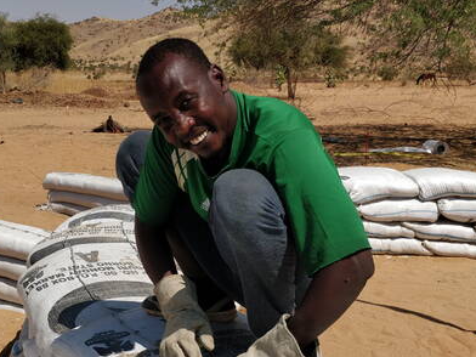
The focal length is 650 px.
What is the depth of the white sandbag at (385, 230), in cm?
483.6
